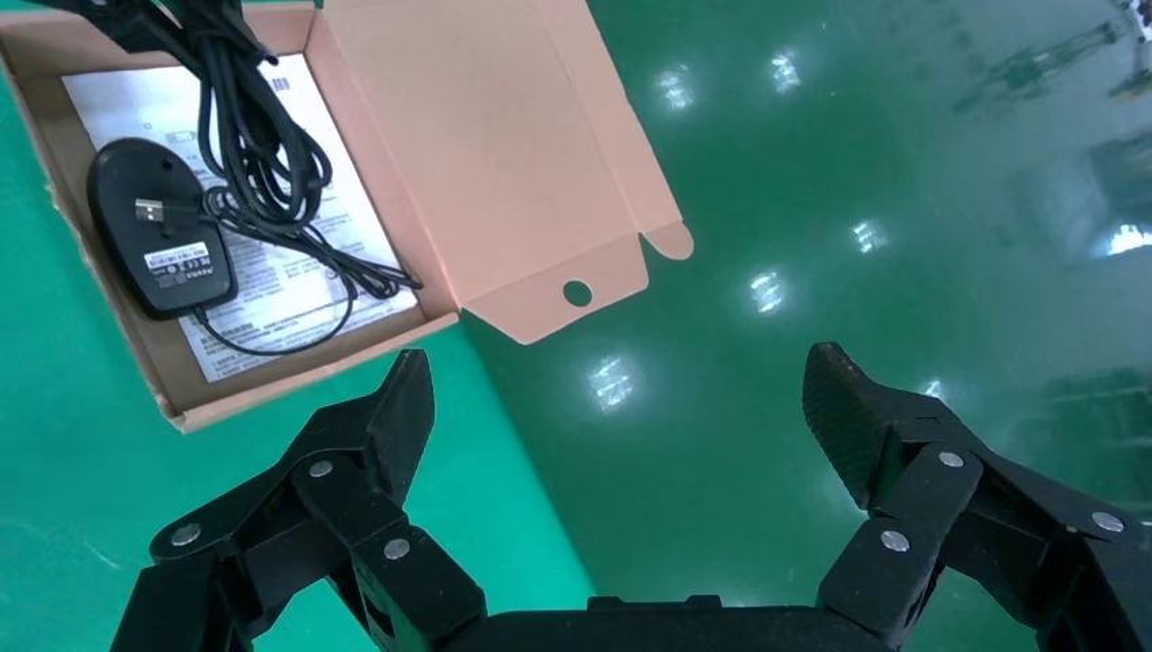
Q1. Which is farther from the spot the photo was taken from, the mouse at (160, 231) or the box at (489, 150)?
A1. The box

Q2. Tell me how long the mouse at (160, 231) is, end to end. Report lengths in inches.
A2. 4.4 inches

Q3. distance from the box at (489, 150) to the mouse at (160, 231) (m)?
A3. 0.219 metres

